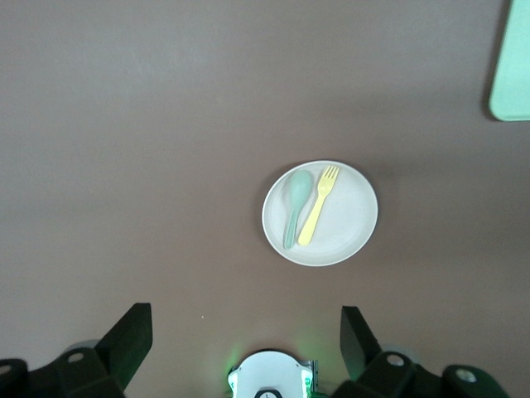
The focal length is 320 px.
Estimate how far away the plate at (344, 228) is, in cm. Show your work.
Physical size ≈ 20.2 cm
Edges: (262, 213), (377, 213)
Size in pixels = 377 - 262 = 115 px
Depth = focal length × physical size / size in pixels = 320 × 20.2 / 115 = 56.2 cm
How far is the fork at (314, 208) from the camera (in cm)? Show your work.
Physical size ≈ 15.6 cm
Edges: (300, 244), (333, 166)
Size in pixels = √((333 - 300)² + (244 - 166)²) = 85 px
Depth = focal length × physical size / size in pixels = 320 × 15.6 / 85 = 58.7 cm
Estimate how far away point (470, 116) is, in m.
0.517
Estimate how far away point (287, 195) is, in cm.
56.2
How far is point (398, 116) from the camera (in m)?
0.518
